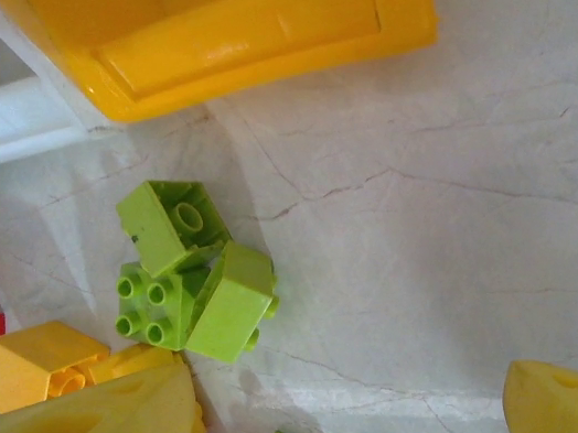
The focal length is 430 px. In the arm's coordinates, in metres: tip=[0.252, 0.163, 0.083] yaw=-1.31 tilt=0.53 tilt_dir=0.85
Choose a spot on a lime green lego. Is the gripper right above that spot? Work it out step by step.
Lime green lego: pixel (236, 298)
Spot straight below the gripper: (406, 311)
Error right in the picture ≈ -0.052 m
Error up in the picture ≈ 0.008 m
Picture right, in the arm's axes = (cos(yaw), sin(yaw)) = (cos(-1.31), sin(-1.31)) = (0.258, -0.966)
Picture up, in the arm's axes = (-sin(yaw), cos(yaw)) = (0.966, 0.258)
Move = error right · picture right + error up · picture up = -0.052 · (0.258, -0.966) + 0.008 · (0.966, 0.258) = (-0.006, 0.052) m
New position = tip + move = (0.252, 0.163) + (-0.006, 0.052) = (0.246, 0.215) m
Length of the move = √((-0.006)² + 0.052²) = 0.052 m
Lined up (within 0.02 m)? 0.052 ≥ 0.02, so no
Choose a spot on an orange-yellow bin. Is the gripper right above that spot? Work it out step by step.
Orange-yellow bin: pixel (158, 35)
Spot straight below the gripper: (406, 311)
Error right in the picture ≈ -0.067 m
Error up in the picture ≈ 0.093 m
Picture right, in the arm's axes = (cos(yaw), sin(yaw)) = (cos(-1.31), sin(-1.31)) = (0.258, -0.966)
Picture up, in the arm's axes = (-sin(yaw), cos(yaw)) = (0.966, 0.258)
Move = error right · picture right + error up · picture up = -0.067 · (0.258, -0.966) + 0.093 · (0.966, 0.258) = (0.073, 0.089) m
New position = tip + move = (0.252, 0.163) + (0.073, 0.089) = (0.325, 0.252) m
Length of the move = √(0.073² + 0.089²) = 0.115 m
Lined up (within 0.02 m)? 0.115 ≥ 0.02, so no
